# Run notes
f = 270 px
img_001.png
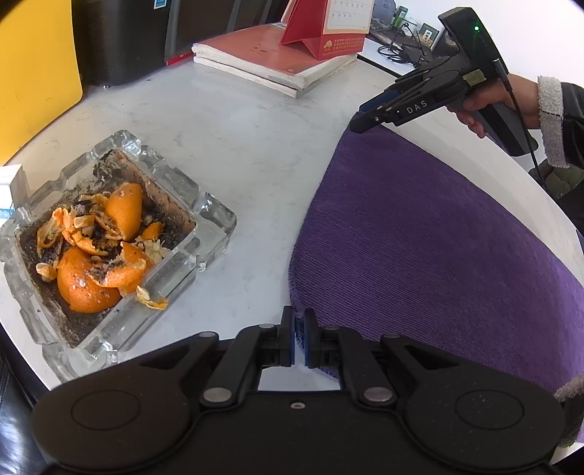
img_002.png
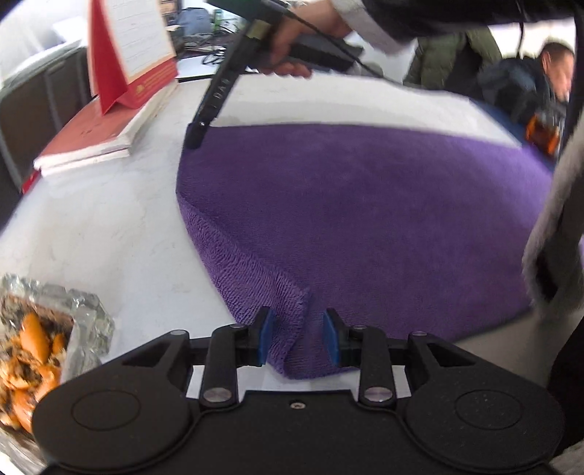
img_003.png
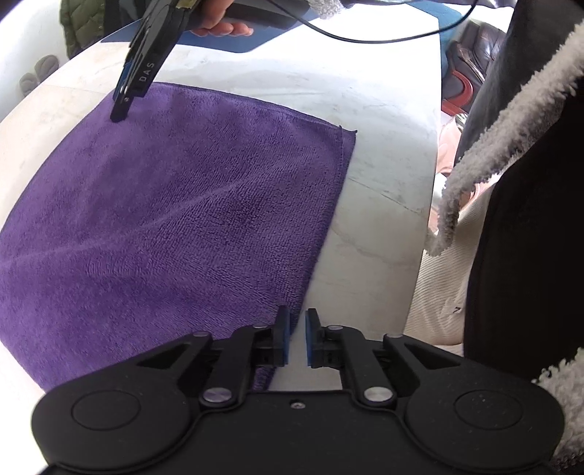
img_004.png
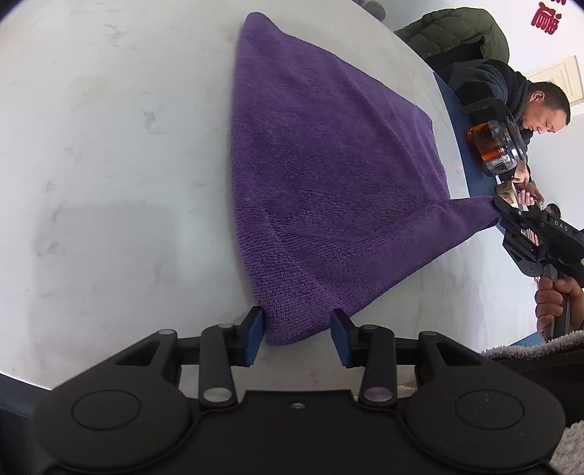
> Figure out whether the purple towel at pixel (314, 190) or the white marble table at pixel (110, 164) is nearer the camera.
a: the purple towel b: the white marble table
b: the white marble table
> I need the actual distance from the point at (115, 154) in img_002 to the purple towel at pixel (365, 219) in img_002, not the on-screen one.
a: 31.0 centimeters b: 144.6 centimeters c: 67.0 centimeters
a: 31.0 centimeters
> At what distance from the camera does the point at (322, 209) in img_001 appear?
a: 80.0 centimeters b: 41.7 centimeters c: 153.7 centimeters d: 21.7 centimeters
d: 21.7 centimeters
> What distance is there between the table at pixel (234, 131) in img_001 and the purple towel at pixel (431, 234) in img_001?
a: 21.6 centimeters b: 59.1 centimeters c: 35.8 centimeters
a: 21.6 centimeters
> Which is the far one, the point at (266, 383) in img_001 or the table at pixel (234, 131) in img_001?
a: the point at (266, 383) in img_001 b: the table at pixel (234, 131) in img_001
b: the table at pixel (234, 131) in img_001
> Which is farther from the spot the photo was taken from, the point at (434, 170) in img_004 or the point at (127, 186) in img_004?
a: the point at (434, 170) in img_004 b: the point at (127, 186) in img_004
a: the point at (434, 170) in img_004
